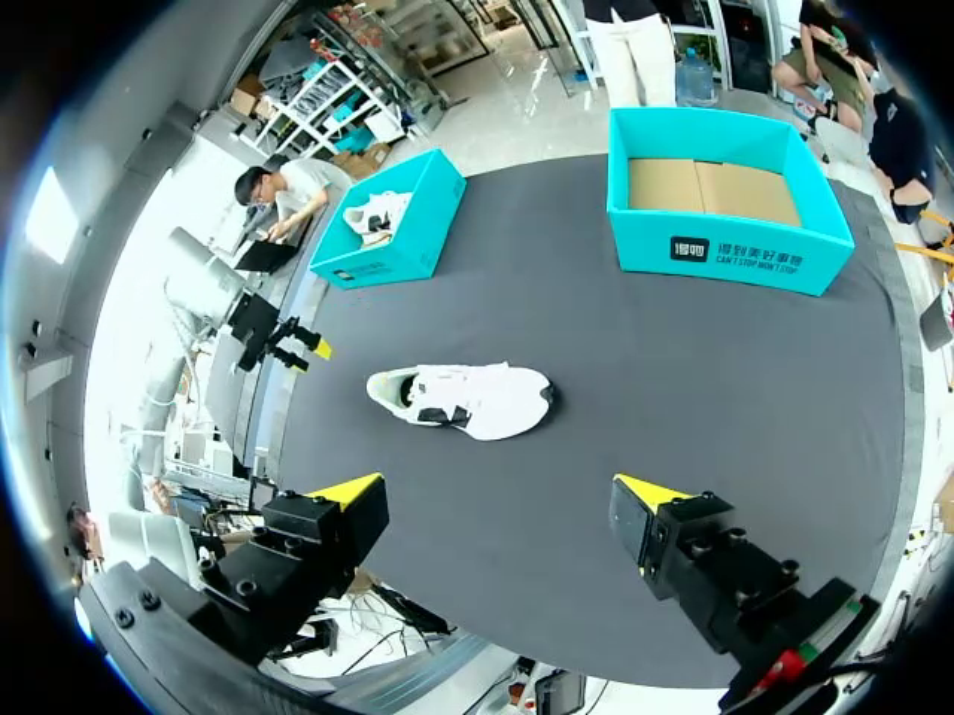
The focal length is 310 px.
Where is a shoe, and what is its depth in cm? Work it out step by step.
Pixel: (465, 399)
Endpoints: (458, 365), (460, 431)
Span in pixels = √((460 - 458)² + (431 - 365)²) = 66 px
True span ≈ 10.1 cm
Distance from the camera = focal length × true span / span in pixels = 310 × 10.1 / 66 = 47.4 cm
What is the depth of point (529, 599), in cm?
38.1
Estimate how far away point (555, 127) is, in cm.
181.1
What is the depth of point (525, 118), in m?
2.002
